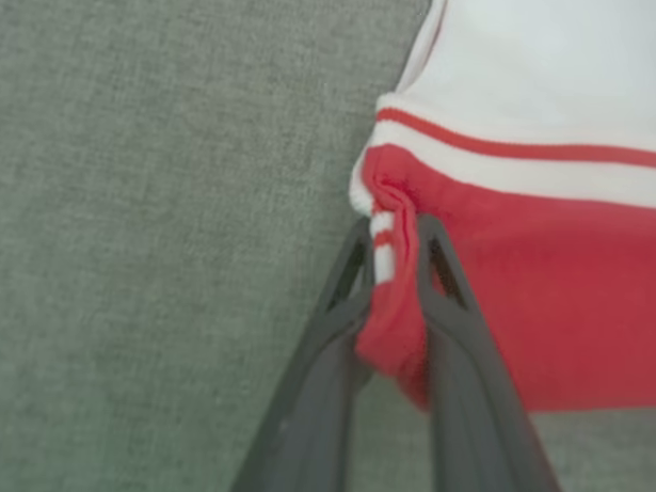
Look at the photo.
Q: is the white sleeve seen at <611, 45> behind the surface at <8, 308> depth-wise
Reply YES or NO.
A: YES.
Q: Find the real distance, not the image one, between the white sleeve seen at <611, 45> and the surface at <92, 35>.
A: 139 mm.
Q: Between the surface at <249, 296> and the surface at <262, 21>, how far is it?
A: 71 mm.
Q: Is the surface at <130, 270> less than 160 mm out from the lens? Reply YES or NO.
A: YES.
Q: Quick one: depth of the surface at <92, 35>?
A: 126 mm.
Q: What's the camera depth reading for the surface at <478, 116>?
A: 128 mm.
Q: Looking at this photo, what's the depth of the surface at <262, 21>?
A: 133 mm.
